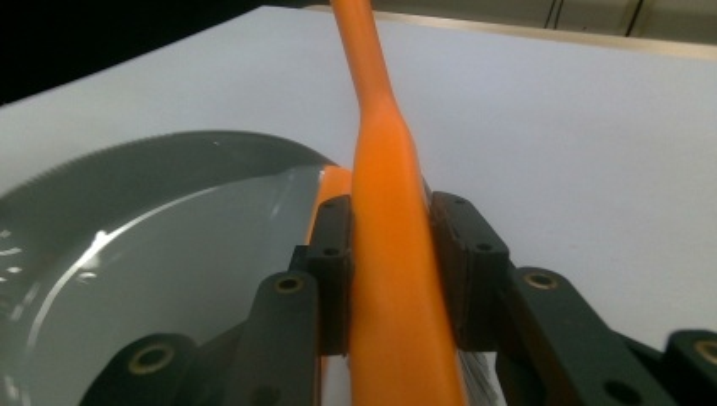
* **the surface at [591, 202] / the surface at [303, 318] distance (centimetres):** 18.1
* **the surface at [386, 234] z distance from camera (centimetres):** 9.4
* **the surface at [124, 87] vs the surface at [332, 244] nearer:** surface at [332, 244]
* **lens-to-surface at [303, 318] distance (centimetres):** 6.0
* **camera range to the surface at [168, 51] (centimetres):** 41.4
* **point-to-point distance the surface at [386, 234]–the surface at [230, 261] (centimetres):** 11.0
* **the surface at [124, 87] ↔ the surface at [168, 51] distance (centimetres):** 8.8
